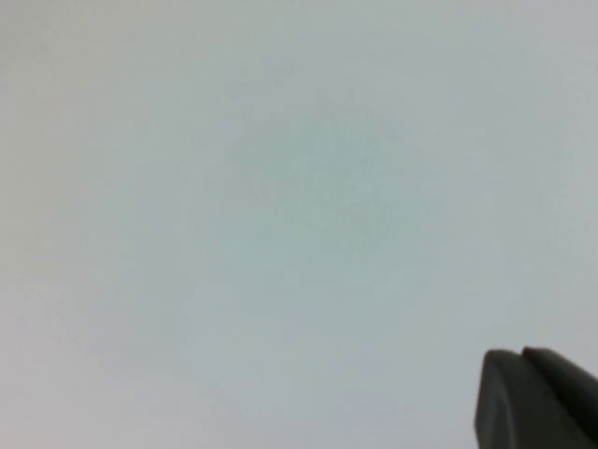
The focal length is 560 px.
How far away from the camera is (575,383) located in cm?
9.6

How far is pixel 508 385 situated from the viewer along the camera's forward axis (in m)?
0.097

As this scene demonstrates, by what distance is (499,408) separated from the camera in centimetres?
10.2

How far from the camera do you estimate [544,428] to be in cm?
8.1
